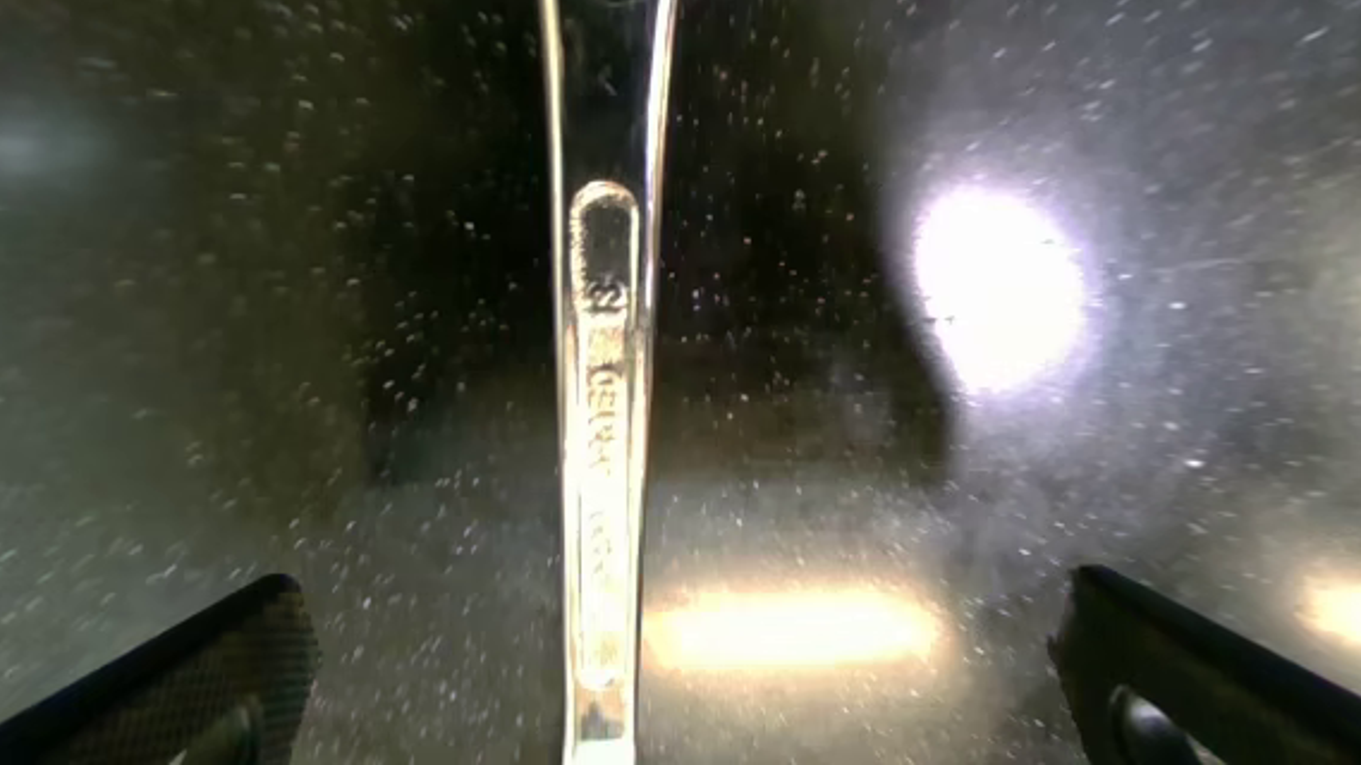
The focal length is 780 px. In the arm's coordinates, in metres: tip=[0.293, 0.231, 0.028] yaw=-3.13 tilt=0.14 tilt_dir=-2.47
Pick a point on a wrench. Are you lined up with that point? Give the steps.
Wrench: pixel (599, 386)
Going straight down, the gripper lands at: (660, 514)
Error right in the image ≈ -0.008 m
Error up in the image ≈ 0.023 m
Image right, in the arm's axes = (cos(yaw), sin(yaw)) = (cos(-3.13), sin(-3.13)) = (-1.000, -0.012)
Image up, in the arm's axes = (-sin(yaw), cos(yaw)) = (0.012, -1.000)
Move = error right × image right + error up × image up = -0.008 × (-1.000, -0.012) + 0.023 × (0.012, -1.000) = (0.008, -0.023) m
Target = tip + move = (0.293, 0.231) + (0.008, -0.023) = (0.301, 0.208) m
Distance to move = √(0.008² + (-0.023)²) = 0.024 m
Lined up (within 0.02 m)? 0.024 ≥ 0.02, so no
